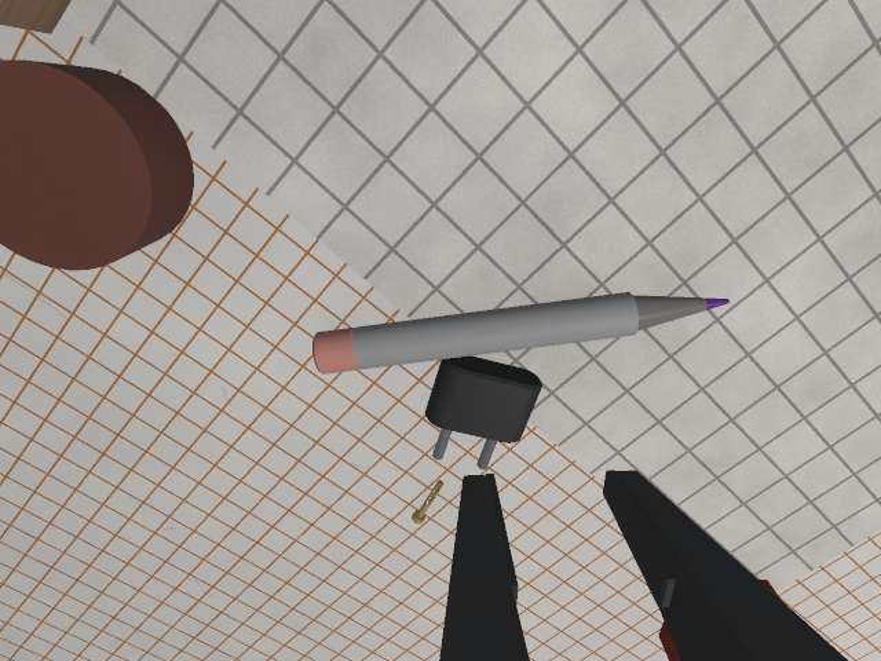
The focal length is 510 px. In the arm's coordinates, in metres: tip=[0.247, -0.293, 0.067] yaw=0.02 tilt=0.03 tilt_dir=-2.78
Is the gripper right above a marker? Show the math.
Marker: pixel (499, 329)
Going straight down, the gripper lands at: (506, 346)
Error right in the image ≈ -0.003 m
Error up in the image ≈ 0.006 m
Image right, in the arm's axes = (cos(yaw), sin(yaw)) = (cos(0.02), sin(0.02)) = (1.000, 0.020)
Image up, in the arm's axes = (-sin(yaw), cos(yaw)) = (-0.020, 1.000)
Move = error right * image right + error up * image up = -0.003 * (1.000, 0.020) + 0.006 * (-0.020, 1.000) = (-0.003, 0.006) m
New position = tip + move = (0.247, -0.293) + (-0.003, 0.006) = (0.244, -0.287) m
Distance to move = sqrt((-0.003)^2 + 0.006^2) = 0.007 m
Lined up (within 0.02 m)? 0.007 < 0.02, so yes
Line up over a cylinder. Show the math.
Cylinder: pixel (86, 165)
Going straight down, the gripper lands at: (506, 346)
Error right in the image ≈ -0.123 m
Error up in the image ≈ 0.062 m
Image right, in the arm's axes = (cos(yaw), sin(yaw)) = (cos(0.02), sin(0.02)) = (1.000, 0.020)
Image up, in the arm's axes = (-sin(yaw), cos(yaw)) = (-0.020, 1.000)
Move = error right * image right + error up * image up = -0.123 * (1.000, 0.020) + 0.062 * (-0.020, 1.000) = (-0.124, 0.060) m
New position = tip + move = (0.247, -0.293) + (-0.124, 0.060) = (0.123, -0.233) m
Distance to move = sqrt((-0.124)^2 + 0.060^2) = 0.138 m
Lined up before moving (within 0.02 m)? 0.138 >= 0.02, so no
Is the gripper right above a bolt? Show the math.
Bolt: pixel (420, 514)
Going straight down, the gripper lands at: (506, 346)
Error right in the image ≈ -0.033 m
Error up in the image ≈ -0.088 m
Image right, in the arm's axes = (cos(yaw), sin(yaw)) = (cos(0.02), sin(0.02)) = (1.000, 0.020)
Image up, in the arm's axes = (-sin(yaw), cos(yaw)) = (-0.020, 1.000)
Move = error right * image right + error up * image up = -0.033 * (1.000, 0.020) + (-0.088) * (-0.020, 1.000) = (-0.031, -0.089) m
New position = tip + move = (0.247, -0.293) + (-0.031, -0.089) = (0.216, -0.382) m
Distance to move = sqrt((-0.031)^2 + (-0.089)^2) = 0.094 m
Lined up (within 0.02 m)? 0.094 >= 0.02, so no
